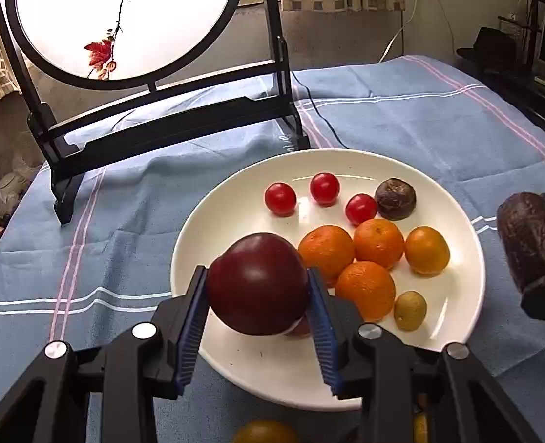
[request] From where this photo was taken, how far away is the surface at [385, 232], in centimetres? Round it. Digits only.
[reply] 22
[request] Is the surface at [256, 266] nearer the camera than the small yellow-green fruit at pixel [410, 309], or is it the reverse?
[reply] surface at [256, 266]
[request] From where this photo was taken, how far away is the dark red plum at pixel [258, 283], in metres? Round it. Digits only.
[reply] 0.10
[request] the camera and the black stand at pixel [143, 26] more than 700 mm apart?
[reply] No.
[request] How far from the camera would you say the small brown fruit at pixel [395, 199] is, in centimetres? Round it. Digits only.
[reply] 26
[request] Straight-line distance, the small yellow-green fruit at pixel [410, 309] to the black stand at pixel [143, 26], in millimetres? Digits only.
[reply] 389
